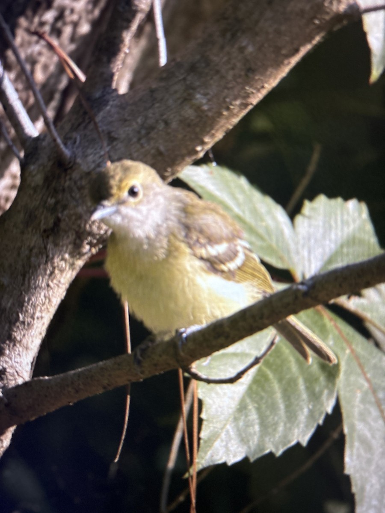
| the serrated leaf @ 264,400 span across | 0.045 m. |
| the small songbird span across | 0.049 m. |
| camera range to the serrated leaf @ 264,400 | 0.308 m. |
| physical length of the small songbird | 0.107 m. |
